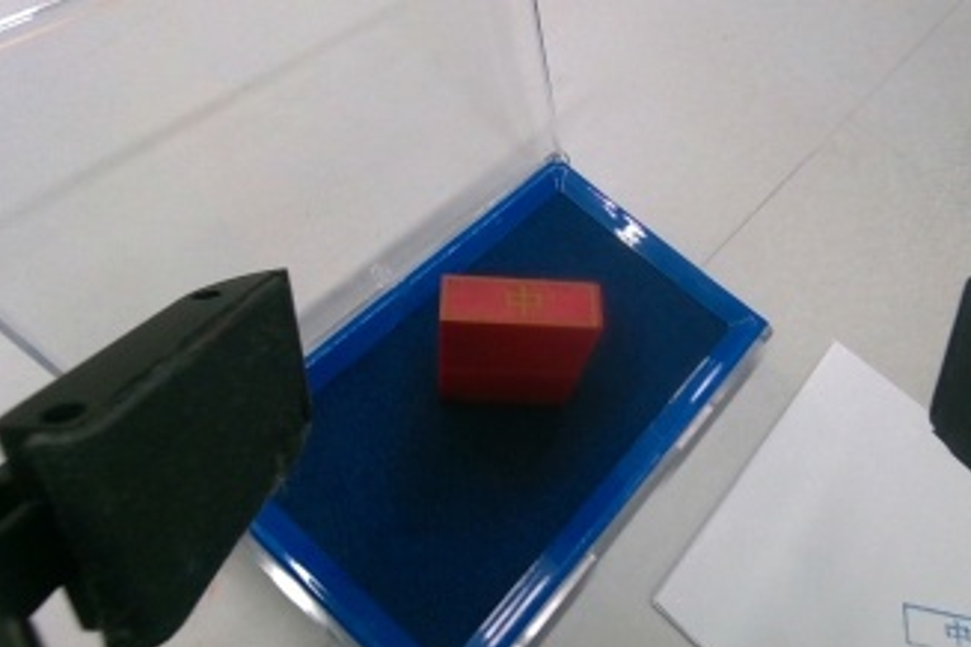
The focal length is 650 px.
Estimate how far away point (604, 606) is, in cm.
16.0
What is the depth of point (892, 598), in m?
0.174
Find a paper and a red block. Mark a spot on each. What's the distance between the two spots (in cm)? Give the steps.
Paper: pixel (871, 598), depth: about 17.3 cm
Red block: pixel (521, 324), depth: about 12.7 cm
Offset in the image plane: about 11.5 cm
Depth offset = 17.3 - 12.7 = 4.6 cm
Straight-line distance = sqrt(offset in the image plane^2 + depth offset^2) = sqrt(11.5^2 + 4.6^2) = 12.4 cm
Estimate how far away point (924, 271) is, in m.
0.229
